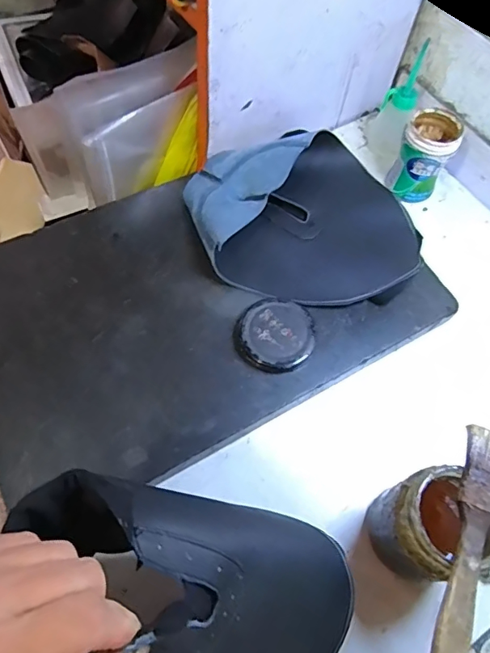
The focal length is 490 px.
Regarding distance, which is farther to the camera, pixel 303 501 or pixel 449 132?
pixel 449 132

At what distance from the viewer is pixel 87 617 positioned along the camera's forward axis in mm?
175

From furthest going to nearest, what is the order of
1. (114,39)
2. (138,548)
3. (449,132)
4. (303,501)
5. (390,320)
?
(114,39) > (449,132) > (390,320) > (303,501) > (138,548)

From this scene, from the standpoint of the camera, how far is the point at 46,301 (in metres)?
0.423

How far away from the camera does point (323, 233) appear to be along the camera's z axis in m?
0.461

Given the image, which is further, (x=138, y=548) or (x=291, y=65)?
(x=291, y=65)

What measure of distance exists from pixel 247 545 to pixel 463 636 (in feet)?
0.389

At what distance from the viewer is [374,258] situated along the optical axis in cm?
44.7

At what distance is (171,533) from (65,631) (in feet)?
0.282

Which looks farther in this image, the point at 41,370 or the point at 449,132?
the point at 449,132

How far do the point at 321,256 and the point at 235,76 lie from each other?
0.178 meters

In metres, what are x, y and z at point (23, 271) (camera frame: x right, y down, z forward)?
(-0.197, -0.049, 0.437)

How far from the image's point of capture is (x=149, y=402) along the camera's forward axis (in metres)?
0.385

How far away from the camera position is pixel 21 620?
0.558 ft

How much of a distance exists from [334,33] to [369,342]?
29.5 cm

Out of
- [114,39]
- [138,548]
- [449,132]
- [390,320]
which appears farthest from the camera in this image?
[114,39]

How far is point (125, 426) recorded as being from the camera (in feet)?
1.236

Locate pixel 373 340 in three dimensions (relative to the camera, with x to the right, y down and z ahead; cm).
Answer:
(10.9, 1.2, 41.6)

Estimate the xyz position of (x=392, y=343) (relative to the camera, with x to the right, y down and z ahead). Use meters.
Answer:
(0.125, 0.015, 0.416)

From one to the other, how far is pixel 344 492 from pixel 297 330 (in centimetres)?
13.3

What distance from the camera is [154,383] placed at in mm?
393

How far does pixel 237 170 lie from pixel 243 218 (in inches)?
2.97

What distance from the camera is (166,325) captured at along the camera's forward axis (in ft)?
1.371
